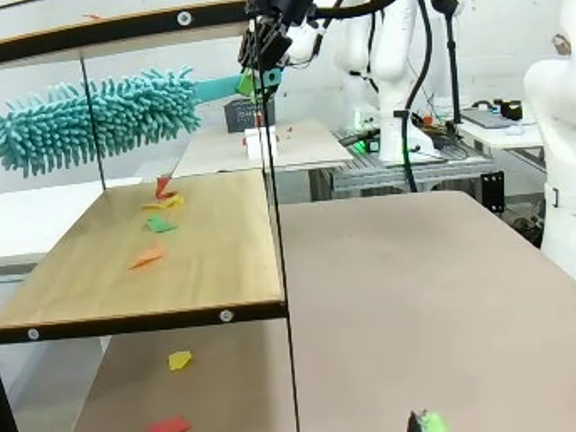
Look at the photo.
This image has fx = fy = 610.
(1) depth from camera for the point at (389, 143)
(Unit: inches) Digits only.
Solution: 85.4
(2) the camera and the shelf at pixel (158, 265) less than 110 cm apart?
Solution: yes
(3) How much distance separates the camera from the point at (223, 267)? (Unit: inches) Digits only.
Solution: 16.9
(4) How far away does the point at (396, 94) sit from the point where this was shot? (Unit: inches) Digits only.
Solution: 84.5
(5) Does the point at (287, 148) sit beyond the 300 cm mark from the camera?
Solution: no
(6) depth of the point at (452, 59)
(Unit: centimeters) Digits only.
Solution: 256.3
